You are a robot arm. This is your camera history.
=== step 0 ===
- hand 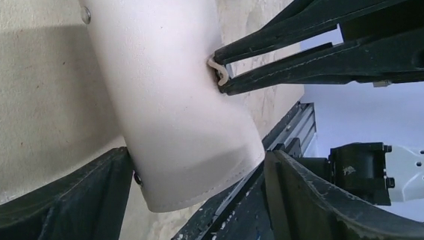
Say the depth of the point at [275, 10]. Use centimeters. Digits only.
52.7
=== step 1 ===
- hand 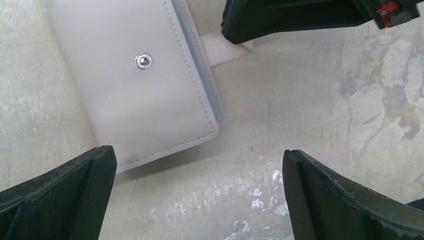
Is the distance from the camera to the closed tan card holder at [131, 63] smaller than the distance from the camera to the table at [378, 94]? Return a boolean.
True
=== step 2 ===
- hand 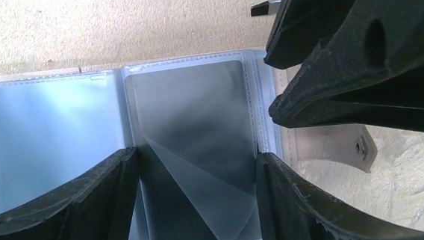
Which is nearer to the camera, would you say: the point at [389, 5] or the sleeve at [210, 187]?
point at [389, 5]
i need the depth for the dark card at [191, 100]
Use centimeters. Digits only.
14.4
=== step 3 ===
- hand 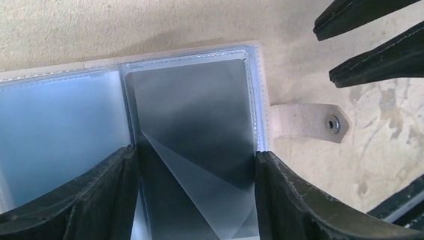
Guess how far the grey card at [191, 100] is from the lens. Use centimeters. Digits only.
14.4
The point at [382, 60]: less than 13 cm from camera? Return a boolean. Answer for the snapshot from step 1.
False
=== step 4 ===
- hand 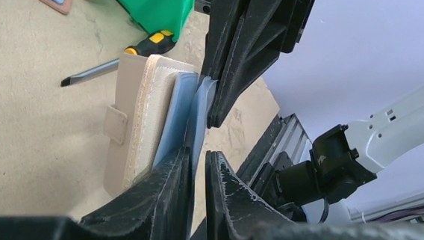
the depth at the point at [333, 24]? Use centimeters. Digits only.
69.0
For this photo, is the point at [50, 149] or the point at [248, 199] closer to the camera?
point at [248, 199]
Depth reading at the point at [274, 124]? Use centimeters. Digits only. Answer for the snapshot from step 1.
23.1
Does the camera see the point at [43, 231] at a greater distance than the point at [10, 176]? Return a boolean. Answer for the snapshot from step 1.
False
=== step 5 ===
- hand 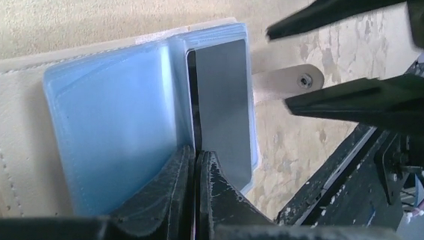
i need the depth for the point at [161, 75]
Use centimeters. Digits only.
13.6
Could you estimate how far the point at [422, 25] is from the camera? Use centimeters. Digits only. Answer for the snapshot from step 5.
16.6
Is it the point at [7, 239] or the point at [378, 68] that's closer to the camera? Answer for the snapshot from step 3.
point at [7, 239]
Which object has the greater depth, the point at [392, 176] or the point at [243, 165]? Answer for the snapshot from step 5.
point at [392, 176]
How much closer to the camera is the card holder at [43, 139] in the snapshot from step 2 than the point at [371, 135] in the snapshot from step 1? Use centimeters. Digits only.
10.3
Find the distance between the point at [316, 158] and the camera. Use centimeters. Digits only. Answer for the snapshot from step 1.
24.1
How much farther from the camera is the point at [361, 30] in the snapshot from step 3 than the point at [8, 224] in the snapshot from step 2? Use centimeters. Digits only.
17.5
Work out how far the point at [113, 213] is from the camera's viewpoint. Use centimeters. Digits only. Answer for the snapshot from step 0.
12.2
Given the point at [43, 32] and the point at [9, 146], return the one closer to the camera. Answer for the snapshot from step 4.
point at [9, 146]
